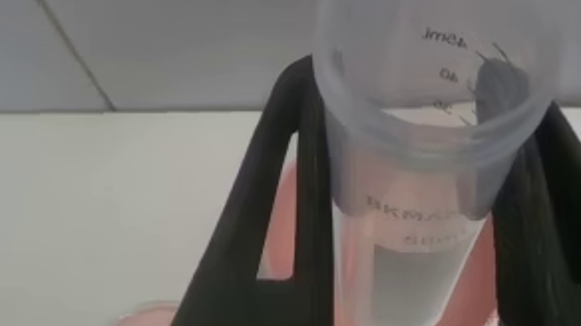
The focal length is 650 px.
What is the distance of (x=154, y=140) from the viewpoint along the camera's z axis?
20.03 inches

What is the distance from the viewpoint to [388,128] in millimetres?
89

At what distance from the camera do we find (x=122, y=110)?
52.0 cm

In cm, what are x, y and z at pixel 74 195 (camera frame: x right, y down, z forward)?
(-15.7, 2.3, 49.5)

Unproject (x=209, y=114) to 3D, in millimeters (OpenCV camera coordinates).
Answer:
(-61, -39, 513)

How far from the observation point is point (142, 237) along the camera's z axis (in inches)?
18.68

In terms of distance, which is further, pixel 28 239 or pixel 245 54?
pixel 28 239

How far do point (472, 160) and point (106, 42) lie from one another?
1.272 feet

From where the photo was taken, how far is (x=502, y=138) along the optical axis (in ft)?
0.292

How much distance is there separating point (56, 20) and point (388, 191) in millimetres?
372

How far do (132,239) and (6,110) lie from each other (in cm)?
15.5

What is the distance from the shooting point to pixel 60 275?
0.469 metres

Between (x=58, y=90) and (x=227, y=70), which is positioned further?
(x=58, y=90)

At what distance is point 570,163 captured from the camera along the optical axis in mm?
92

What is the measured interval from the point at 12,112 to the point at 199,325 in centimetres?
50.3

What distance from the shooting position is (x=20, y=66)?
472 millimetres
